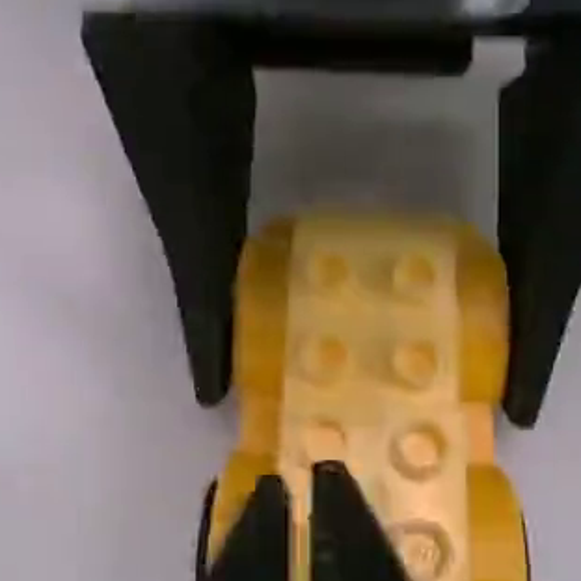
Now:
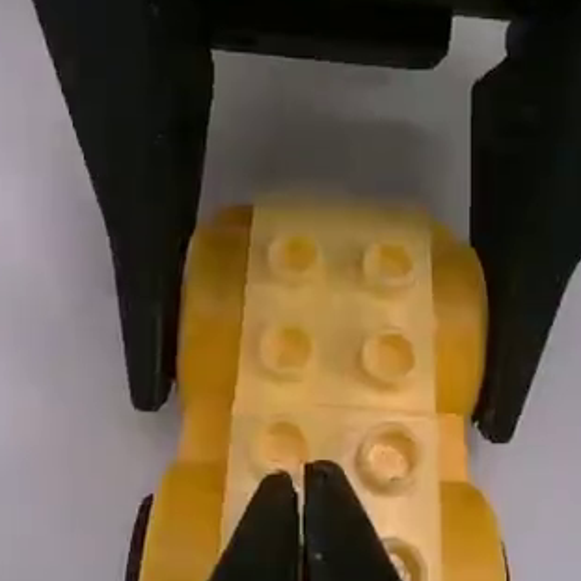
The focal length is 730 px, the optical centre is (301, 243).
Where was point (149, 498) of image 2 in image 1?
[215, 481]
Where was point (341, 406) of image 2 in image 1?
[372, 406]
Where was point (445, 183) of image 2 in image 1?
[478, 180]
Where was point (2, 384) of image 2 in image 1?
[83, 379]
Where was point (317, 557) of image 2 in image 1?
on the gripper
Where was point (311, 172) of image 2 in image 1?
[352, 174]
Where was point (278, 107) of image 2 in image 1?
[319, 112]
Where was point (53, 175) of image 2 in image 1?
[117, 188]
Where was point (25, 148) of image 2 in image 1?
[91, 163]
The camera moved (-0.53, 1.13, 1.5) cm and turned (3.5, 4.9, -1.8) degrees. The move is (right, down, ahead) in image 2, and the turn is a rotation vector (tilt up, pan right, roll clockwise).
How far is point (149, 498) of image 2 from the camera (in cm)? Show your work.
In image 1: (215, 481)
Lens distortion: small
Corrected for the turn = (215, 481) rotated by (-3.5, -4.9, 1.8) degrees = (140, 531)
Parallax in y = 531 - 498 = 33 px
Pixels from centre = 531 - 243 = 288 px
Depth = (focal length · move down - pixels from centre · move ahead) / parallax = (730 · 1.13 - 288 · 1.5) / 33 = (824.9 - 432) / 33 = 392.9 / 33 = 11.9 cm
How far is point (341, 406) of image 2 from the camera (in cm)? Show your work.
In image 1: (372, 406)
Lens distortion: small
Corrected for the turn = (372, 406) rotated by (-3.5, -4.9, 1.8) degrees = (304, 454)
Parallax in y = 454 - 406 = 48 px
Pixels from centre = 454 - 243 = 211 px
Depth = (focal length · move down - pixels from centre · move ahead) / parallax = (730 · 1.13 - 211 · 1.5) / 48 = (824.9 - 316.5) / 48 = 508.4 / 48 = 10.6 cm
